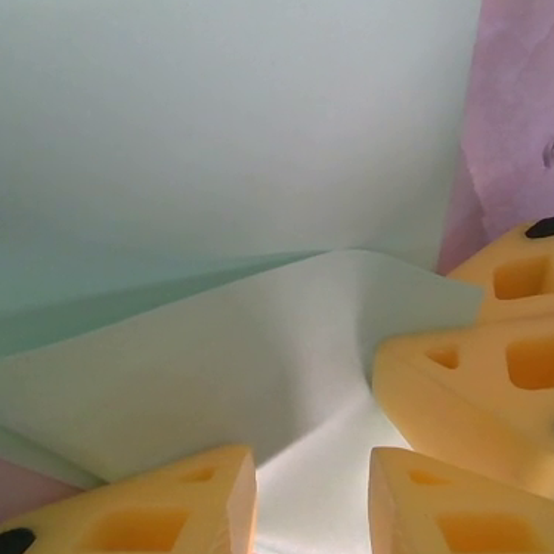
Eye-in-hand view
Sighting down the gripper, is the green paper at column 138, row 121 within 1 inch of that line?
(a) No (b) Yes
a
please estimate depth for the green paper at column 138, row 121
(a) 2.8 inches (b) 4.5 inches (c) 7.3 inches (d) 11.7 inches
a
